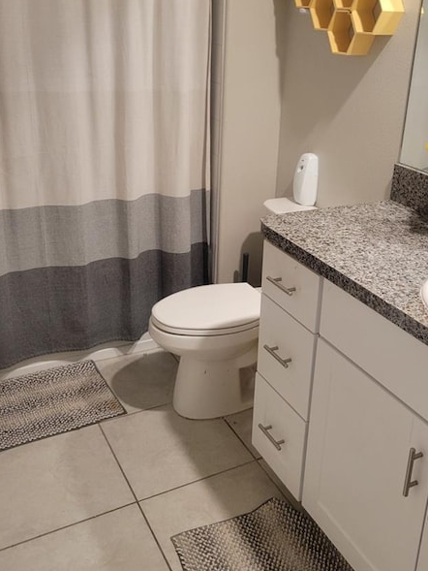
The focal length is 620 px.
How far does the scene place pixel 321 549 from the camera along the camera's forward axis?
184cm

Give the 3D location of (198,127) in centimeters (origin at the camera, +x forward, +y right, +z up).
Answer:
(247, -6, 63)

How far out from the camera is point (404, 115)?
1.88 m

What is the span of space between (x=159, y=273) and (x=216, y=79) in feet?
2.75

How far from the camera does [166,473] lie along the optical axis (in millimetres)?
2117

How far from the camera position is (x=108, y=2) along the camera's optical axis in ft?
6.99

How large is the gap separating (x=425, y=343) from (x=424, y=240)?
1.64 feet

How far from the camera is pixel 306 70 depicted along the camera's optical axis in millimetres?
2328

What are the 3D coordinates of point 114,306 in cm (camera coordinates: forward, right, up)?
(264, -42, -9)

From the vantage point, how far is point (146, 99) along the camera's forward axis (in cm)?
231

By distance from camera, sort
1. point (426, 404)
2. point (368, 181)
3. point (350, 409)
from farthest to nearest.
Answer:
point (368, 181)
point (350, 409)
point (426, 404)

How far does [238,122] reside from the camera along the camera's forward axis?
2460mm

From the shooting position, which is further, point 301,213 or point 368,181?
point 368,181

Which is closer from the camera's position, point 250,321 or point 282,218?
point 282,218

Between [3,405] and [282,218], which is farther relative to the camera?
[3,405]

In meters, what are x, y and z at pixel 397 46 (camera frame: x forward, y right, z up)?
(1.85, 0.57, 0.74)

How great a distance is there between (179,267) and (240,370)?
506mm

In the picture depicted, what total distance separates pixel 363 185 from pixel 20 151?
1.21 metres

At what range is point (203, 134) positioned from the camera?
2.49 m

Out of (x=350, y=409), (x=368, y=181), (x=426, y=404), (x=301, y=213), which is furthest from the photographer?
(x=368, y=181)

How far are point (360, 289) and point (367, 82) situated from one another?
97cm

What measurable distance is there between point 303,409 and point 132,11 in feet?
4.87

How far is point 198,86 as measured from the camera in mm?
2403
